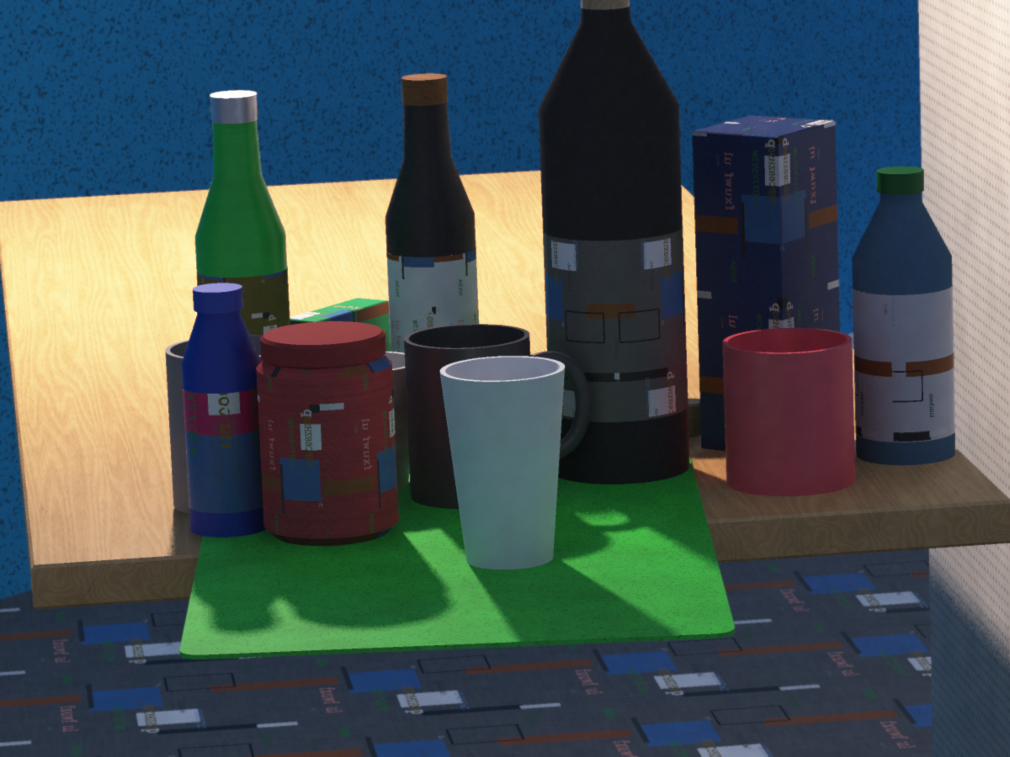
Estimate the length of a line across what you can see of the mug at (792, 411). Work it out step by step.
Actual span ≈ 7.9 cm
Edges: (724, 413), (852, 410)
Span in the image = √((852 − 724)² + (413 − 410)²) = 128 px
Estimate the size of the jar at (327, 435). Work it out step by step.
Actual span ≈ 13.6 cm
Edges: (322, 322), (332, 545)
Span in the image = √((332 − 322)² + (545 − 322)²) = 223 px
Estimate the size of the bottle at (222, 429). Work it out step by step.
Actual span ≈ 15.3 cm
Edges: (218, 283), (226, 536)
Span in the image = √((226 − 218)² + (536 − 283)²) = 253 px
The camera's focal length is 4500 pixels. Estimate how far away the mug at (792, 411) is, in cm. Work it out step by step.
Distance from the camera = focal length × actual span ÷ span in the image = 4500 × 7.9 ÷ 128 = 277.7 cm
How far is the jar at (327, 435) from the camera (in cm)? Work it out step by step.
Distance from the camera = focal length × actual span ÷ span in the image = 4500 × 13.6 ÷ 223 = 274.4 cm
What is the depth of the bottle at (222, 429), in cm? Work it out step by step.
Distance from the camera = focal length × actual span ÷ span in the image = 4500 × 15.3 ÷ 253 = 272.1 cm
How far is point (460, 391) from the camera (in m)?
2.595
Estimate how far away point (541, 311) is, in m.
3.395
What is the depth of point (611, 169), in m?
2.777
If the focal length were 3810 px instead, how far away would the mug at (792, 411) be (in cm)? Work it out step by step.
Distance from the camera = focal length × actual span ÷ span in the image = 3810 × 7.9 ÷ 128 = 235.1 cm
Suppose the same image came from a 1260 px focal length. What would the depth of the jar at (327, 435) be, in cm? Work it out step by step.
Distance from the camera = focal length × actual span ÷ span in the image = 1260 × 13.6 ÷ 223 = 76.8 cm
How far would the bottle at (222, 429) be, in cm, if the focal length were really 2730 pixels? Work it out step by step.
Distance from the camera = focal length × actual span ÷ span in the image = 2730 × 15.3 ÷ 253 = 165.1 cm
